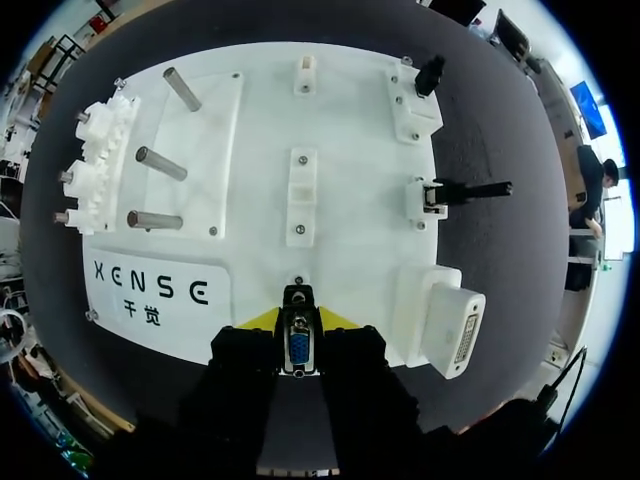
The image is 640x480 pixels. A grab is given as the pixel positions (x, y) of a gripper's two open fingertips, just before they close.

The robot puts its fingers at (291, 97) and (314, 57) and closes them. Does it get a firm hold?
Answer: Yes

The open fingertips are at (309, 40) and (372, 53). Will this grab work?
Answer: No

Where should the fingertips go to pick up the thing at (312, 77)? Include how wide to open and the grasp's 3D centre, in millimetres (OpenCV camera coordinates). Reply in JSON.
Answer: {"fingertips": [[280, 77], [330, 78]], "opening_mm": 35, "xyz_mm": [-2, -110, 118]}

